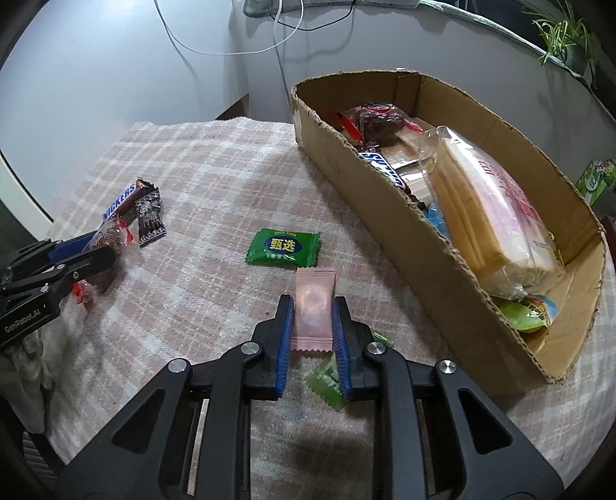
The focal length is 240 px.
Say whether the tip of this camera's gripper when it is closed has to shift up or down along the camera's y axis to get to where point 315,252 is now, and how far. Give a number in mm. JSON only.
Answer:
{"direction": "up", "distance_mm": 31}

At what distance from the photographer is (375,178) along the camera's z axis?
10.1cm

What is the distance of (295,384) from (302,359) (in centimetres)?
1.5

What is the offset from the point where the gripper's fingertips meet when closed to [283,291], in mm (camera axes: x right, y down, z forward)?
(-17, -8, 8)

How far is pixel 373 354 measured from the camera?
0.075 metres

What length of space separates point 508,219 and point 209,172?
0.230m

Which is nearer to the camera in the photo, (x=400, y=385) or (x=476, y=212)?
(x=400, y=385)

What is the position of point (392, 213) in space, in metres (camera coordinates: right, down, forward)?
(0.039, -0.014, 0.106)

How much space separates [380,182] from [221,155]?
173 millimetres

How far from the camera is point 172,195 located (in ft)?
0.614

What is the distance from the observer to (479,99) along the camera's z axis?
1.258ft

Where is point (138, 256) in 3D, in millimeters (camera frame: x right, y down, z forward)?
(-138, 11, 155)

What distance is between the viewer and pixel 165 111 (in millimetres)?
365

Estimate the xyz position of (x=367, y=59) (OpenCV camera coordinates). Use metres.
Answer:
(0.136, -0.436, 0.427)

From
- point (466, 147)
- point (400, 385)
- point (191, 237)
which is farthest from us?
point (191, 237)

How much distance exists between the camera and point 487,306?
0.212ft

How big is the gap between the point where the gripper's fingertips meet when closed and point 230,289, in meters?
0.051

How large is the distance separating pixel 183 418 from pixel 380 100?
0.924 ft

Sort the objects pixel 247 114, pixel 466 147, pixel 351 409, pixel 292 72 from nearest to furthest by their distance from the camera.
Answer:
pixel 351 409 → pixel 466 147 → pixel 292 72 → pixel 247 114

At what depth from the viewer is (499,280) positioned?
8.4cm

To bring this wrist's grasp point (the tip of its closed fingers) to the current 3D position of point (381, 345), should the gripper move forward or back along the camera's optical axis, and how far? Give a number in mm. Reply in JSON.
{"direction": "back", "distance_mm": 50}

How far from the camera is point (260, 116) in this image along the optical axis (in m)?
0.671

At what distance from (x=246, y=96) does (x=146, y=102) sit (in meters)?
0.371

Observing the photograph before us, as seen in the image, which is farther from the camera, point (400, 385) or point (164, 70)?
point (164, 70)

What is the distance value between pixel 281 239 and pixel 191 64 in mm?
511

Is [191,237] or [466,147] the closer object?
[466,147]

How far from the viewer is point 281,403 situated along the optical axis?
0.102m
